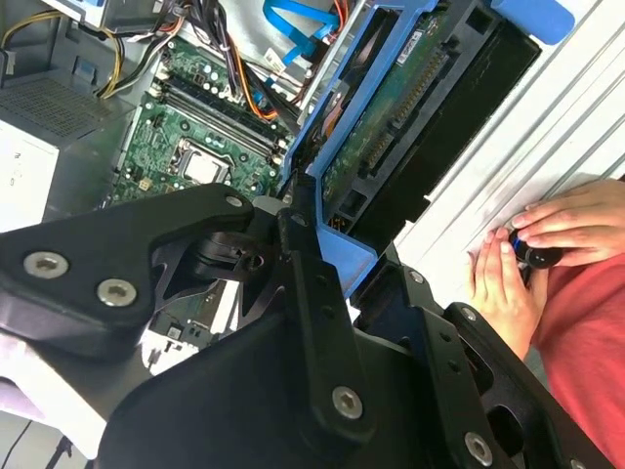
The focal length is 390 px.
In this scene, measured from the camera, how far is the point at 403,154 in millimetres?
115

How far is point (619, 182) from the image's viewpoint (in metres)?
0.47

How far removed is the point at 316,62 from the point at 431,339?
31.8 cm

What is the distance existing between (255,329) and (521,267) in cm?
51.7

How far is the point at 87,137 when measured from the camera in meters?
0.36

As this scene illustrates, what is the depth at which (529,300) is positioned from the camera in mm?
503

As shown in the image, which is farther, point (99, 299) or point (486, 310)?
point (486, 310)

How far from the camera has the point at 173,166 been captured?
468 millimetres

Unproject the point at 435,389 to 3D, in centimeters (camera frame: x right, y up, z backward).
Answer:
(2.5, -3.2, -7.9)

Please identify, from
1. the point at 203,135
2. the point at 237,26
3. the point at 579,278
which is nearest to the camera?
the point at 237,26

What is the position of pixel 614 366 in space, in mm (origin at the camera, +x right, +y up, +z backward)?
(451, -201, -568)

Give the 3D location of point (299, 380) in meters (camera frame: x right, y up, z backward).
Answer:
(-0.002, -0.027, -0.070)

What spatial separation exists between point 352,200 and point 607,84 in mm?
458

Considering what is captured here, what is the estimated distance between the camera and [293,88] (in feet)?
1.25

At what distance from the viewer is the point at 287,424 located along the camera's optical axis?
0.220ft

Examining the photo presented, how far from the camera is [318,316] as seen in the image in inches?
3.22

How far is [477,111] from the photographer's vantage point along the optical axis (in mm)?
105

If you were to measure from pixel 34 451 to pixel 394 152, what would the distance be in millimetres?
1825

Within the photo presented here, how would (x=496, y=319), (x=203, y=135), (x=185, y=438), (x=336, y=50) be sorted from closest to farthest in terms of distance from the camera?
1. (x=185, y=438)
2. (x=336, y=50)
3. (x=203, y=135)
4. (x=496, y=319)

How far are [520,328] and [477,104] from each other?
20.26 inches

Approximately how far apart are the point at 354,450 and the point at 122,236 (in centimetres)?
6.2

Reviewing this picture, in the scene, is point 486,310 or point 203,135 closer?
point 203,135
